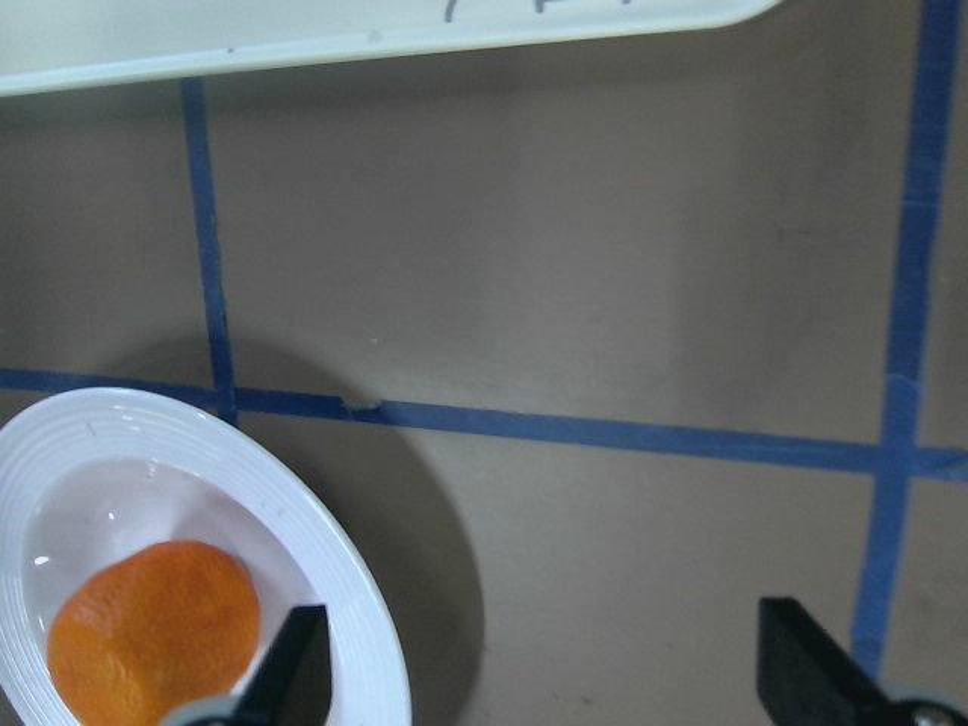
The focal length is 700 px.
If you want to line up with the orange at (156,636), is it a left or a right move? left
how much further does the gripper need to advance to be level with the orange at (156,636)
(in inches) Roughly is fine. 4
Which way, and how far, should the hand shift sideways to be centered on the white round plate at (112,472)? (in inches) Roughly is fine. left: 7
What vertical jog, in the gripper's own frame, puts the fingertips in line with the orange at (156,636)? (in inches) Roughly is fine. down: 2
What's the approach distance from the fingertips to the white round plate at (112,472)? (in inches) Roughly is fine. 5
